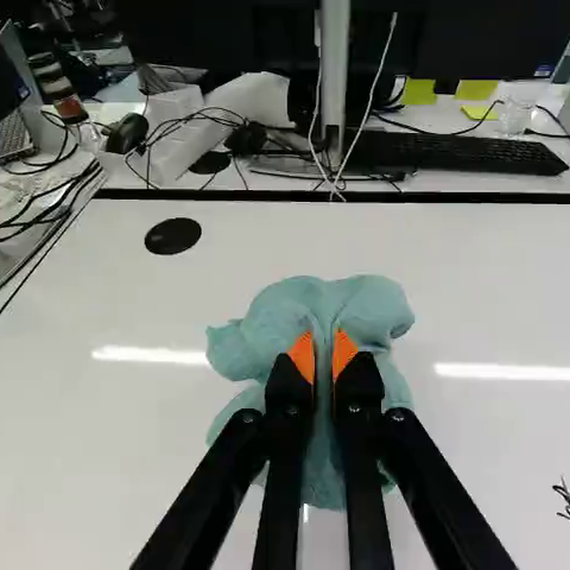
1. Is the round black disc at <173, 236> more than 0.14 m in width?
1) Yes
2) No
2
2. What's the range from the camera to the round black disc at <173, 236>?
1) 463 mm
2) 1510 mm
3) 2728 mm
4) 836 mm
1
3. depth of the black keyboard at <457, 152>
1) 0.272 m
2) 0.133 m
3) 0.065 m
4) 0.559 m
4
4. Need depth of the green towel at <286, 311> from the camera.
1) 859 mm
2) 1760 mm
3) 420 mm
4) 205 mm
4
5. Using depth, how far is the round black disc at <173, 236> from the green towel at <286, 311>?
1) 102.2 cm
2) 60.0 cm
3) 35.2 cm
3
